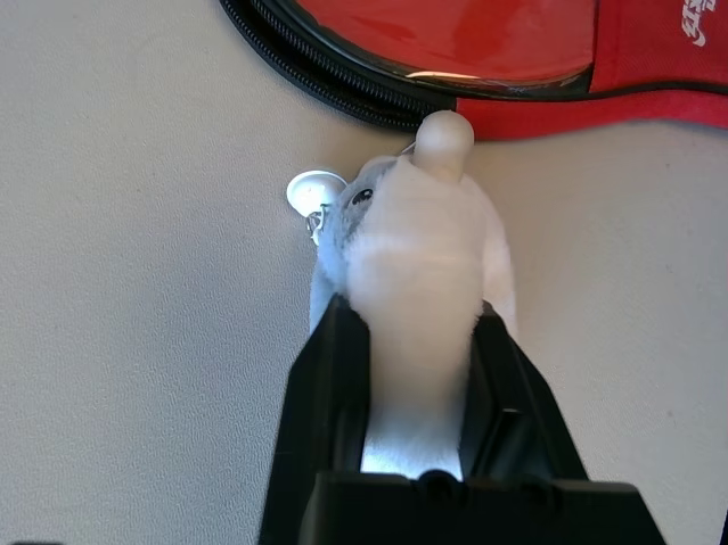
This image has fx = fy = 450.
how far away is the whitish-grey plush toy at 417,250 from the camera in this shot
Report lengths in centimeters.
I'd estimate 10.7 centimeters.
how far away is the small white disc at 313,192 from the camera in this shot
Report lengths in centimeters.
I'd estimate 14.7 centimeters.
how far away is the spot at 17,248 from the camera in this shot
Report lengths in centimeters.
I'd estimate 13.8 centimeters.
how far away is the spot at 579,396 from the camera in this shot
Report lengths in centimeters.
I'd estimate 15.8 centimeters.
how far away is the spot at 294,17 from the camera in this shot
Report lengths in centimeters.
I'd estimate 14.7 centimeters.
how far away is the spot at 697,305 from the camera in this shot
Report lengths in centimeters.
I'd estimate 16.9 centimeters.
